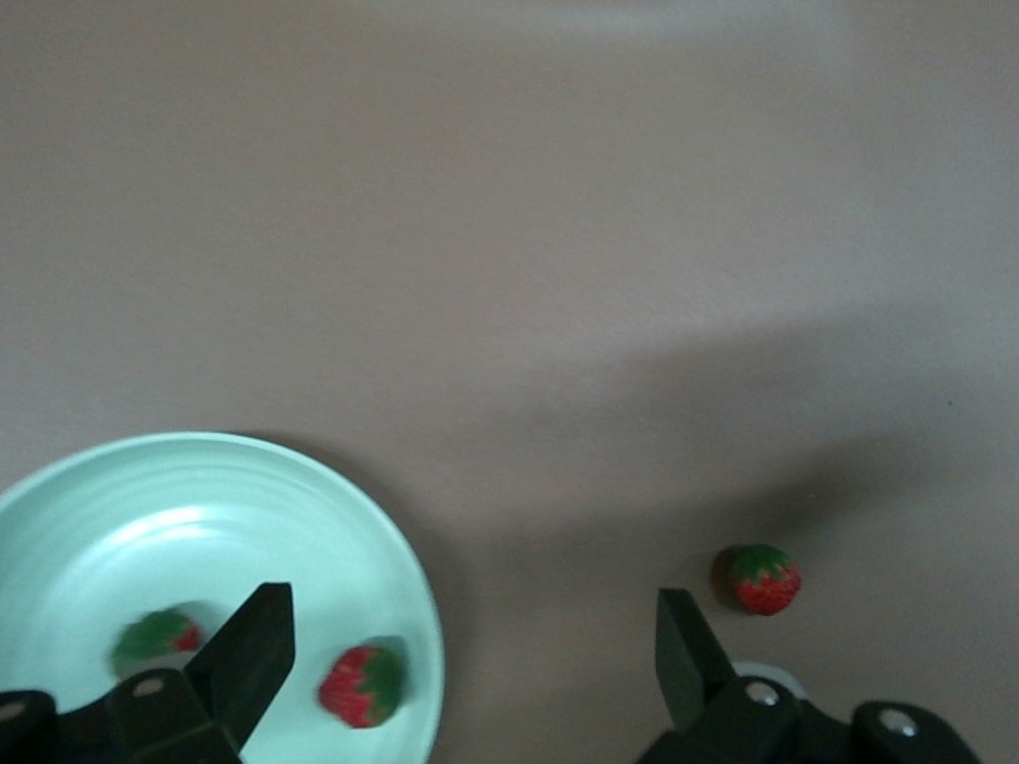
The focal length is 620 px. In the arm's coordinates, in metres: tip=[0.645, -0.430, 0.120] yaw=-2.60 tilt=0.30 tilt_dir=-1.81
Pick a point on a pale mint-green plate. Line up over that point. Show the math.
Pale mint-green plate: pixel (136, 526)
Going straight down, the gripper lands at: (437, 556)
Error right in the image ≈ -0.126 m
Error up in the image ≈ 0.019 m
Image right, in the arm's axes = (cos(yaw), sin(yaw)) = (cos(-2.60), sin(-2.60)) = (-0.857, -0.516)
Image up, in the arm's axes = (-sin(yaw), cos(yaw)) = (0.516, -0.857)
Move = error right × image right + error up × image up = -0.126 × (-0.857, -0.516) + 0.019 × (0.516, -0.857) = (0.118, 0.049) m
New position = tip + move = (0.645, -0.430) + (0.118, 0.049) = (0.763, -0.381) m
Distance to move = √(0.118² + 0.049²) = 0.128 m
Lined up already (within 0.02 m)? 0.128 ≥ 0.02, so no
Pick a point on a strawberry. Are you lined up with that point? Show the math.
Strawberry: pixel (766, 581)
Going straight down, the gripper lands at: (437, 556)
Error right in the image ≈ 0.150 m
Error up in the image ≈ -0.014 m
Image right, in the arm's axes = (cos(yaw), sin(yaw)) = (cos(-2.60), sin(-2.60)) = (-0.857, -0.516)
Image up, in the arm's axes = (-sin(yaw), cos(yaw)) = (0.516, -0.857)
Move = error right × image right + error up × image up = 0.150 × (-0.857, -0.516) + (-0.014) × (0.516, -0.857) = (-0.136, -0.065) m
New position = tip + move = (0.645, -0.430) + (-0.136, -0.065) = (0.509, -0.495) m
Distance to move = √((-0.136)² + (-0.065)²) = 0.151 m
Lined up (within 0.02 m)? 0.151 ≥ 0.02, so no
